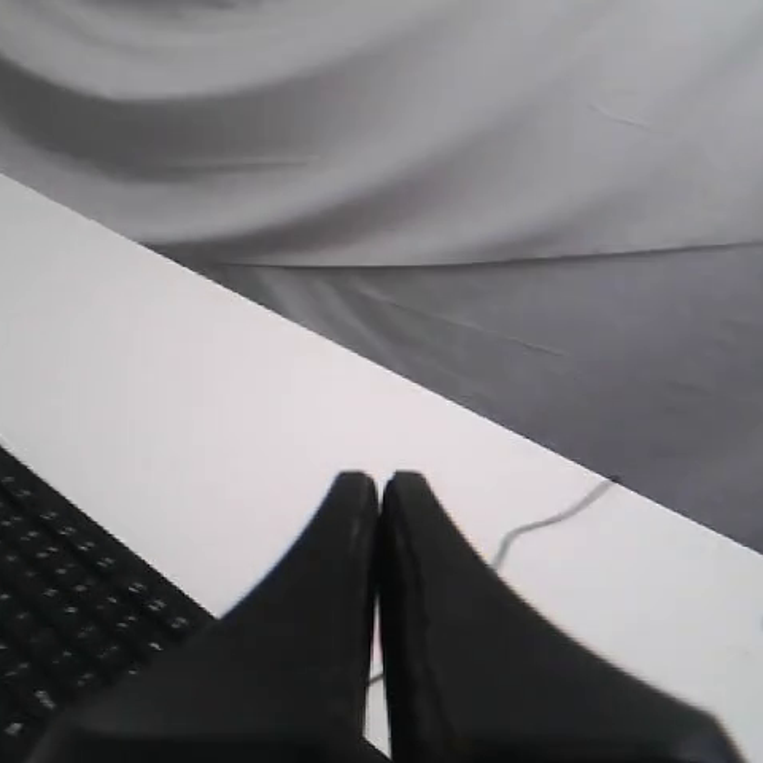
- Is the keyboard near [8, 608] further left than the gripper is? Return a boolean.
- True
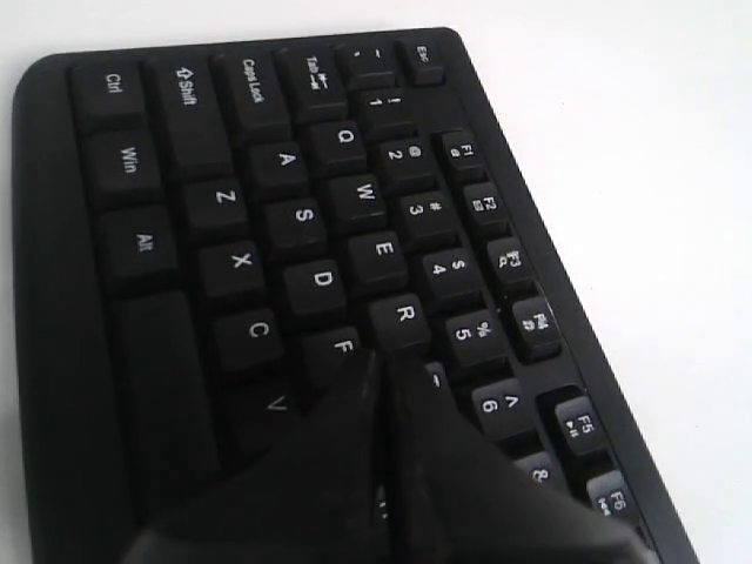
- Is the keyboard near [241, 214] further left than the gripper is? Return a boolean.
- True
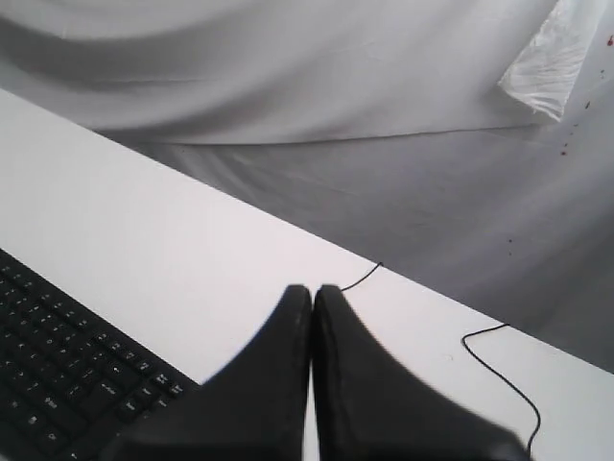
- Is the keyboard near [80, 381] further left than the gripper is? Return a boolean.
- True
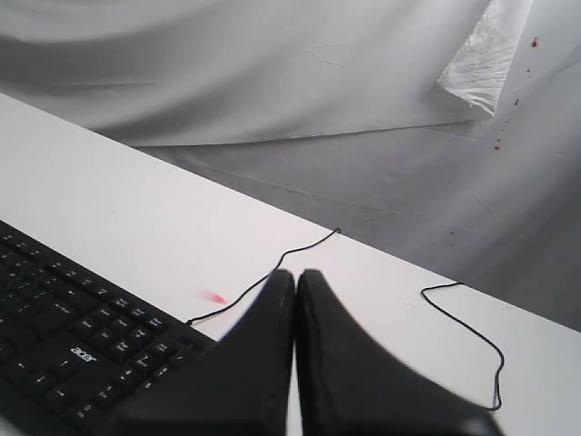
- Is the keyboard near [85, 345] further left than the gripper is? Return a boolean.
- True
